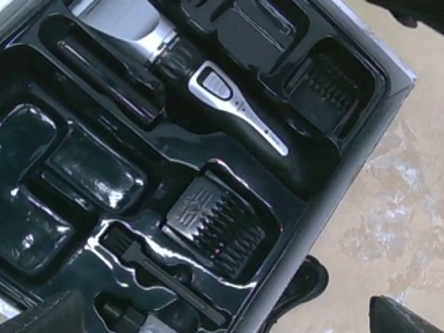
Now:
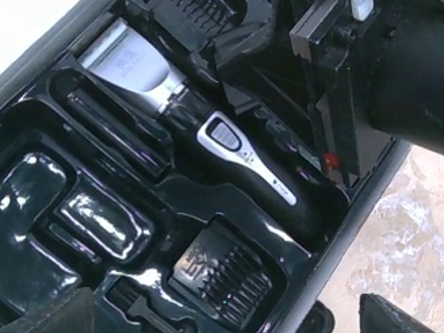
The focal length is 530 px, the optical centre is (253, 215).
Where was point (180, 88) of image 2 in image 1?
[171, 37]
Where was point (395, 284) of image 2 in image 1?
[388, 243]
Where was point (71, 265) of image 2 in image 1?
[63, 216]
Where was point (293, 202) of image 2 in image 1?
[284, 152]
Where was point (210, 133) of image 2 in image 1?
[201, 82]
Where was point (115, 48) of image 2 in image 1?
out of view
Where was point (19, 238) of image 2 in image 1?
[11, 189]
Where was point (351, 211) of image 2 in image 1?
[342, 162]
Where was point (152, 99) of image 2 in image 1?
[142, 47]
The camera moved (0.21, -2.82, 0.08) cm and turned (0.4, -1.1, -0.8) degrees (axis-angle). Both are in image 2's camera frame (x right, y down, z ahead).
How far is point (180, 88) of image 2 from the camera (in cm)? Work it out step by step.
Match in image 1: (171, 37)
Lens distortion: small
Corrected for the turn = (171, 37) rotated by (-0.4, 1.1, 0.8) degrees = (184, 41)
Shift in y = 41 - 88 = -47 px
Pixels from centre = 41 - 215 = -174 px
Depth = (focal length * move down - pixels from centre * move ahead) / shift = (530 * (-2.82) - (-174) * 0.08) / (-47) = (-1494.6 - (-13.92)) / (-47) = -1480.68 / (-47) = 31.5 cm
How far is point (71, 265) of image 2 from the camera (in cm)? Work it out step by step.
Match in image 1: (63, 216)
Lens distortion: small
Corrected for the turn = (63, 216) rotated by (-0.4, 1.1, 0.8) degrees = (74, 217)
Shift in y = 217 - 265 = -48 px
Pixels from centre = 217 - 215 = 2 px
Depth = (focal length * move down - pixels from centre * move ahead) / shift = (530 * (-2.82) - 2 * 0.08) / (-48) = (-1494.6 - 0.16) / (-48) = -1494.76 / (-48) = 31.1 cm
